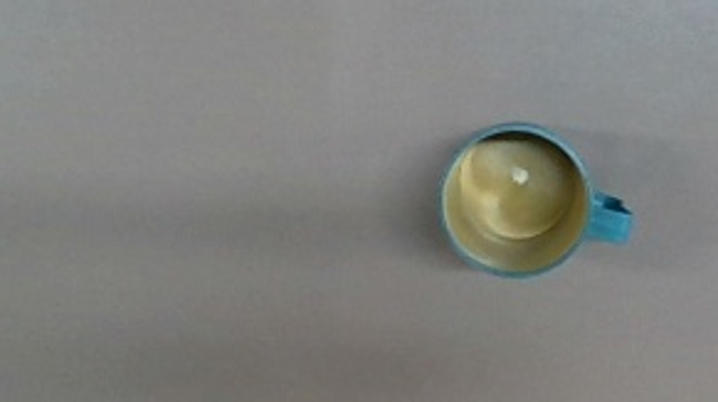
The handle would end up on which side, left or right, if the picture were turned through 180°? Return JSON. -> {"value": "left"}
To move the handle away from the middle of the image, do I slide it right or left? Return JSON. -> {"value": "right"}
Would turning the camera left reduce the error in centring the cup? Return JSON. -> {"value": "no"}
